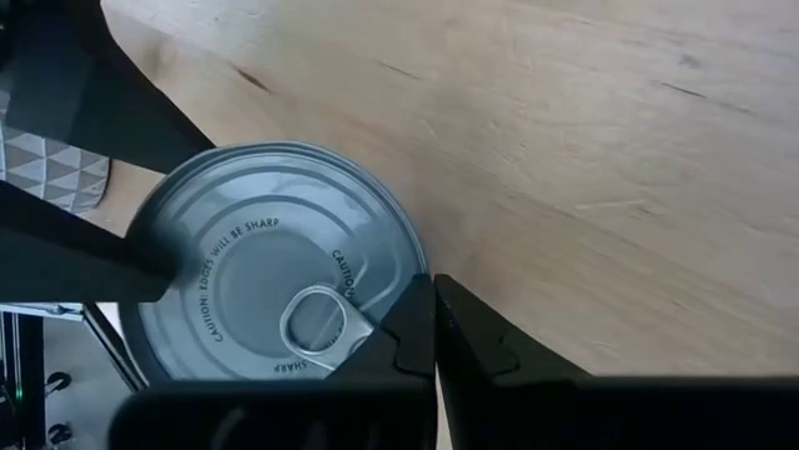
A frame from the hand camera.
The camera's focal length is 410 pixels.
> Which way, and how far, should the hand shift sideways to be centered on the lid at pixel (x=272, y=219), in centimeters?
4.3 to the left
